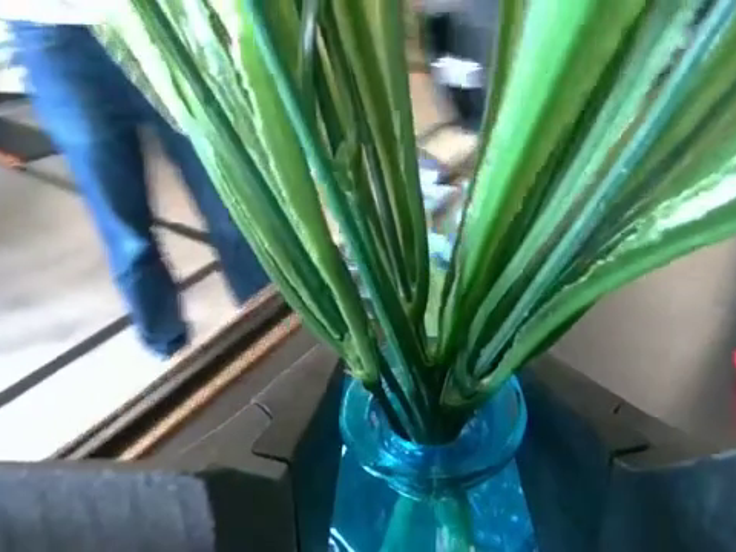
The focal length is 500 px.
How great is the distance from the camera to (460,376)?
79mm

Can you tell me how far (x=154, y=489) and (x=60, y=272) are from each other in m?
2.530

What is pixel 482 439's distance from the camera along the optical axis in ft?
0.287

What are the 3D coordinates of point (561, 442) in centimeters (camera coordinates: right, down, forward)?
(2.9, 2.5, 7.4)

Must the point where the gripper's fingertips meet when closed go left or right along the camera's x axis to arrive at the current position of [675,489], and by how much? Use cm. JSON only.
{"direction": "right", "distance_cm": 1.9}

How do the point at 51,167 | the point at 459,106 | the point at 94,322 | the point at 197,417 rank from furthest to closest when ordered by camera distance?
the point at 51,167, the point at 94,322, the point at 197,417, the point at 459,106

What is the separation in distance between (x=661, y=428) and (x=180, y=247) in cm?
246.9

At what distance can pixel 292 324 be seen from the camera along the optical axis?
39.6 centimetres

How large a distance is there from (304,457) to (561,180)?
51 mm

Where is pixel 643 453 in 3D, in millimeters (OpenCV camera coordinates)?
(34, 22, 60)

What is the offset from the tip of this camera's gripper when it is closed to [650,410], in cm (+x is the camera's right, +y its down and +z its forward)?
(16.5, 6.4, 19.6)

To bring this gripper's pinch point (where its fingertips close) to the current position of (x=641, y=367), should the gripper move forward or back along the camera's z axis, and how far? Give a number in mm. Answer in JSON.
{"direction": "forward", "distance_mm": 228}

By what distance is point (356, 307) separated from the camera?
0.075 m

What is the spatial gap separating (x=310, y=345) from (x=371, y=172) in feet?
1.029

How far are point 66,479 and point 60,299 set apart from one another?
2.328m

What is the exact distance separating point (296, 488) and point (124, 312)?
81.57 inches

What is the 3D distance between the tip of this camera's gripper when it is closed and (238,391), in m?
0.259

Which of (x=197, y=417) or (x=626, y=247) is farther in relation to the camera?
(x=197, y=417)

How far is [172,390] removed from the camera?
0.332 meters

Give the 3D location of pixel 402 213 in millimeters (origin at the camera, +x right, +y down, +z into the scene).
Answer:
(5, -9, 74)

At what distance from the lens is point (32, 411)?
1.525m

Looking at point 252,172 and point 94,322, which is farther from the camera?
point 94,322

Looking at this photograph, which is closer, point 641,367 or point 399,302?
point 399,302

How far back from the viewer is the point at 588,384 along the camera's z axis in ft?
0.266

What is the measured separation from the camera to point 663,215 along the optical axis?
2.54 inches

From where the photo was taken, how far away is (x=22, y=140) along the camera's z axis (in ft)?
11.345

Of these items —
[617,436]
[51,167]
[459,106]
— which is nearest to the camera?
[617,436]
